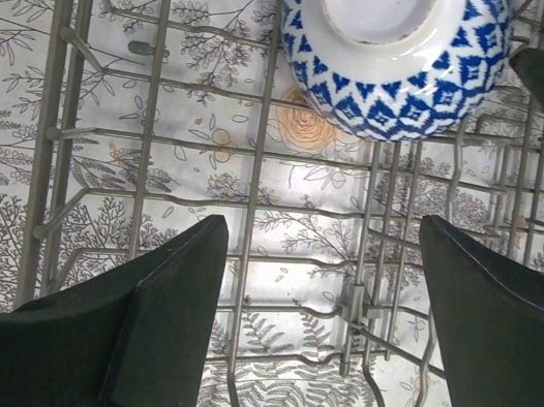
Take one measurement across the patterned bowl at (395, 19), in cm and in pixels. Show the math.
True size ≈ 10.1 cm
Edges: (282, 26), (510, 26)
Apparent size = 510 − 282 = 228 px
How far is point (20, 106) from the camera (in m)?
0.20
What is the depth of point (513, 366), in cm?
7.6
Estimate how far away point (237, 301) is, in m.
0.24
